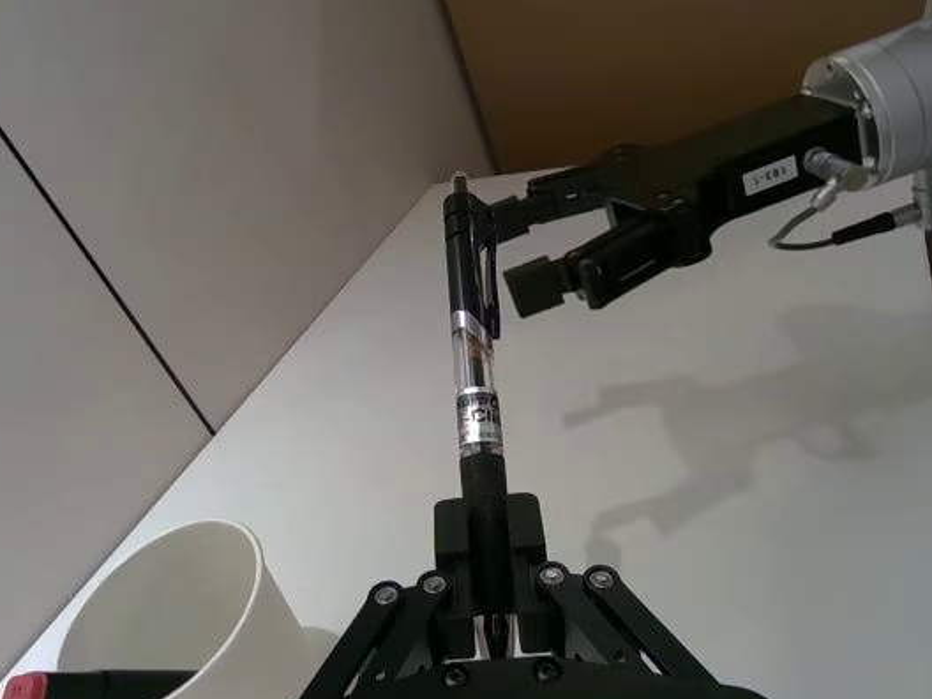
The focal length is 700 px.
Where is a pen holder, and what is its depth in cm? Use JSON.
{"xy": [195, 602], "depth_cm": 32.0}
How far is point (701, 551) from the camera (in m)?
0.366
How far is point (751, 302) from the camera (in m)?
0.537
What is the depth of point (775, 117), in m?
0.288
